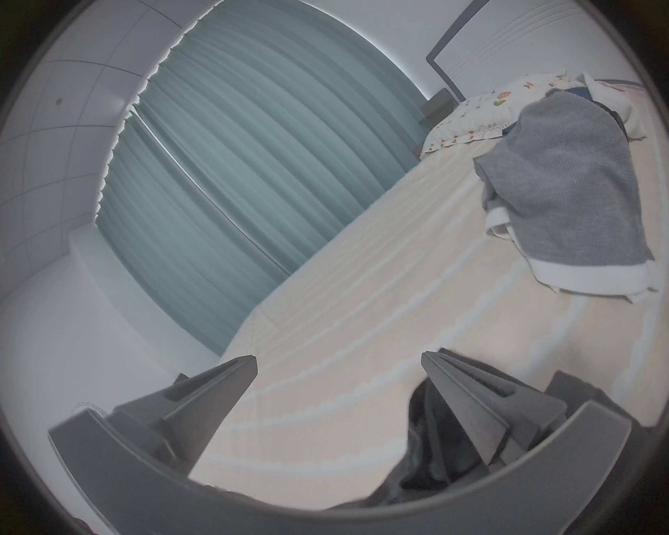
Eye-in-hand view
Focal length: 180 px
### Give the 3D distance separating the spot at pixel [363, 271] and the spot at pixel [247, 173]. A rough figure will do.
Somewhere around 49 in.

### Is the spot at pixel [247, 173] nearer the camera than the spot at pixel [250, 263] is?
yes

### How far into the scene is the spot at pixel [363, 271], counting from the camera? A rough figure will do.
The camera is 17 in from the spot at pixel [363, 271].

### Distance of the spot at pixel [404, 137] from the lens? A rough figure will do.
Close to 43 in.

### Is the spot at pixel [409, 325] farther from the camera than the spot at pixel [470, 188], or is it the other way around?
I think the spot at pixel [470, 188].

